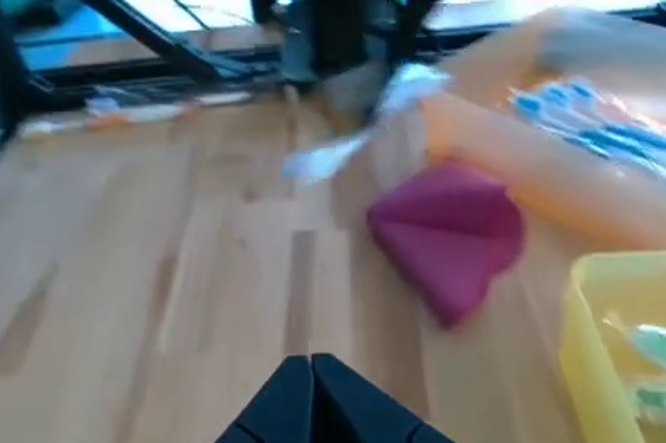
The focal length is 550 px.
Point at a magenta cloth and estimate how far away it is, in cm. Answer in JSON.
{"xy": [447, 221], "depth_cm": 39.2}
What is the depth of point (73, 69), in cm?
64.2
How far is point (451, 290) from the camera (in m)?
0.353
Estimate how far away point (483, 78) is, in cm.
47.9
